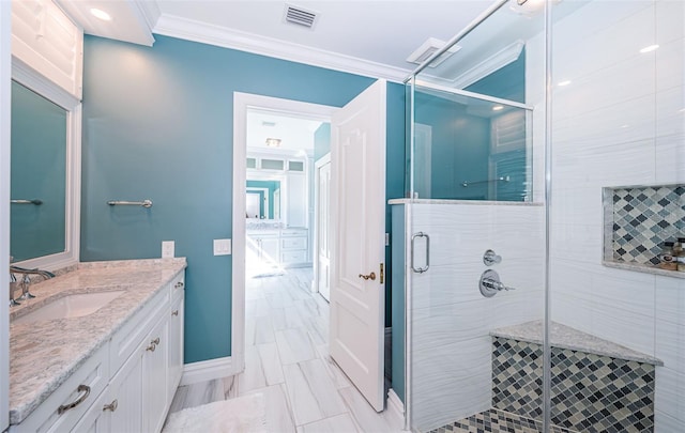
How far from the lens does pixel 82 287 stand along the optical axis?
1.38 meters

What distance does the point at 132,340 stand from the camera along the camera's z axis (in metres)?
1.11

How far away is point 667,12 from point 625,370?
6.40ft

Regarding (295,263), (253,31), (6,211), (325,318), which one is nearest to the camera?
(6,211)

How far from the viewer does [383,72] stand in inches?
99.0

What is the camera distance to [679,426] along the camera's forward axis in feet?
4.37

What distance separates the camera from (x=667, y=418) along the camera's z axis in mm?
1369

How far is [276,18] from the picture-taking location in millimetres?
1887

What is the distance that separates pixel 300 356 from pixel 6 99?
8.02ft

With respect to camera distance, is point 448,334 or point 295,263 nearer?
point 448,334

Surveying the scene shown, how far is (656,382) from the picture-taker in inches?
55.4

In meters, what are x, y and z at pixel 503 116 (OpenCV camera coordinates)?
(1.36, -0.85, 2.23)

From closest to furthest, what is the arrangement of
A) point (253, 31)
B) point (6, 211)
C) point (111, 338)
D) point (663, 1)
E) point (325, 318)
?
1. point (6, 211)
2. point (111, 338)
3. point (663, 1)
4. point (253, 31)
5. point (325, 318)

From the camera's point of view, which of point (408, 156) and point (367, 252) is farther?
point (408, 156)

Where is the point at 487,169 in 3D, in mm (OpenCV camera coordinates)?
(1257, -408, 2293)

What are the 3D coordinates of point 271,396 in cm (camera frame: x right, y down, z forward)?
(-51, 129, 189)

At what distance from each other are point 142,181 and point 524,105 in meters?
2.98

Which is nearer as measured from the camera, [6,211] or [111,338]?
[6,211]

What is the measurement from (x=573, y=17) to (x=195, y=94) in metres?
2.64

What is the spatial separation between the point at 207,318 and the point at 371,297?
1.31 meters

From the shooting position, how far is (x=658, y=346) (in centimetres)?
142

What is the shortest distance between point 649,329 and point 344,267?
1.83 metres

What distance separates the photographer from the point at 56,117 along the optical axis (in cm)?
161
